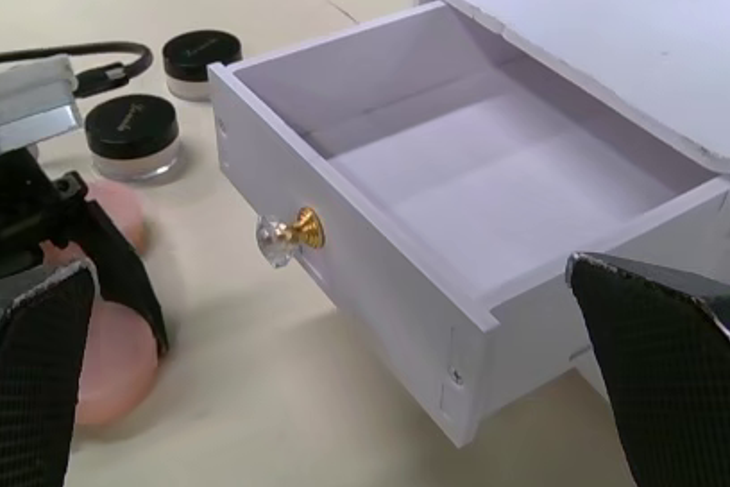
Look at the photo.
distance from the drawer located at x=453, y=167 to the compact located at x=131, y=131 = 7.6 in
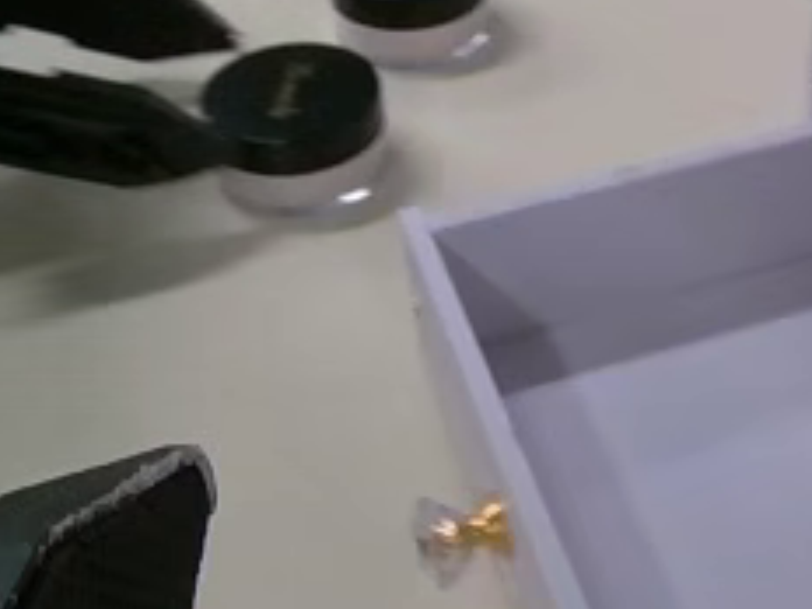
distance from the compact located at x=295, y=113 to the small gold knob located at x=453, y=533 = 6.6 in
